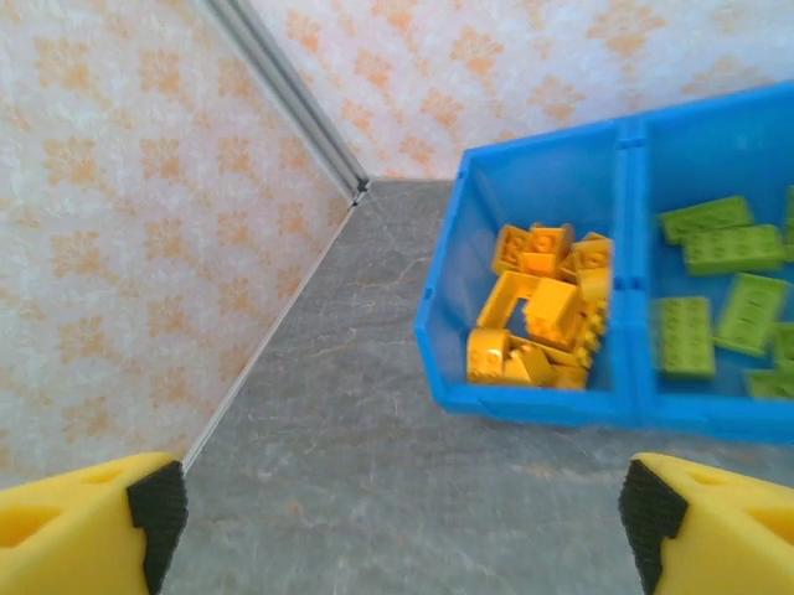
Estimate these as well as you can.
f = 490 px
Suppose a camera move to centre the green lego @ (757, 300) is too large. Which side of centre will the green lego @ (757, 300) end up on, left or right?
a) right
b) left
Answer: b)
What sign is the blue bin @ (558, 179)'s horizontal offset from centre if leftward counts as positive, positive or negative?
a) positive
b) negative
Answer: b)
